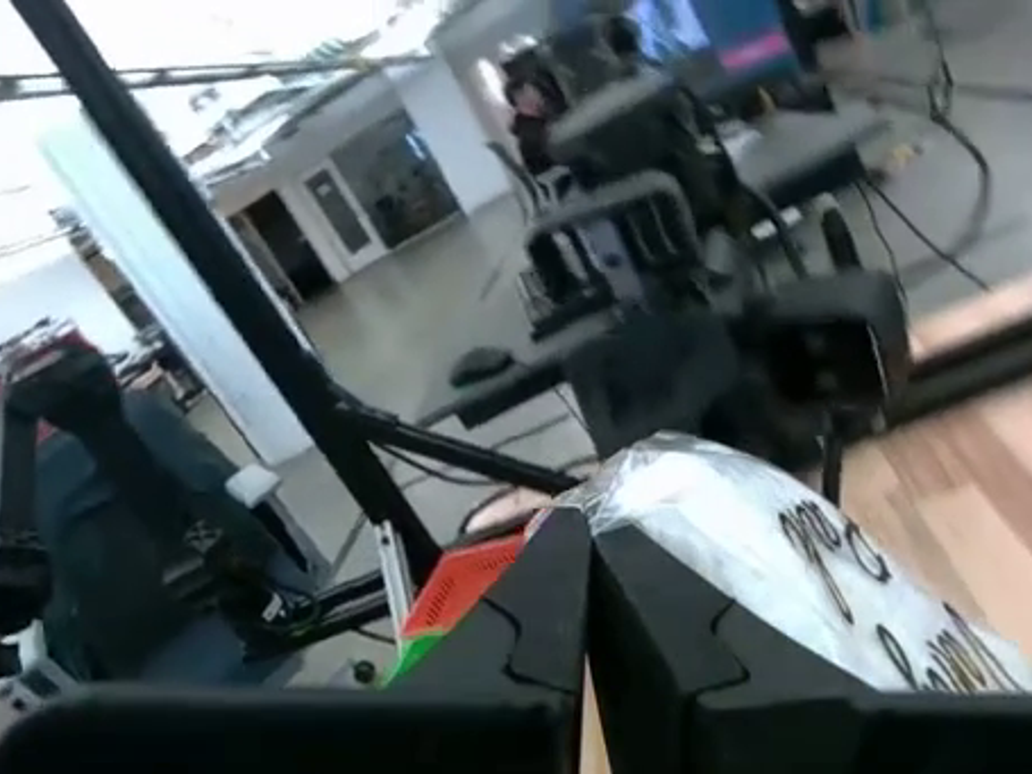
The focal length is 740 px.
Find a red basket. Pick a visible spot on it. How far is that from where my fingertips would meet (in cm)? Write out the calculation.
Where the fingertips would meet: at (586, 537), depth ≈ 10.9 cm
Red basket: at (472, 566), depth ≈ 71.6 cm
Forward = object depth - fingertip depth = 71.6 - 10.9 = 60.7 cm
Right of the fingertips ≈ -5.1 cm
Down from the fingertips ≈ 13.2 cm
Straight-line distance = √(forward² + right² + down²) = √(60.7² + (-5.1)² + 13.2²) = 62.3 cm
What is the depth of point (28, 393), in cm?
68.6
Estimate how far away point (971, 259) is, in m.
2.628
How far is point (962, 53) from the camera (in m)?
4.384
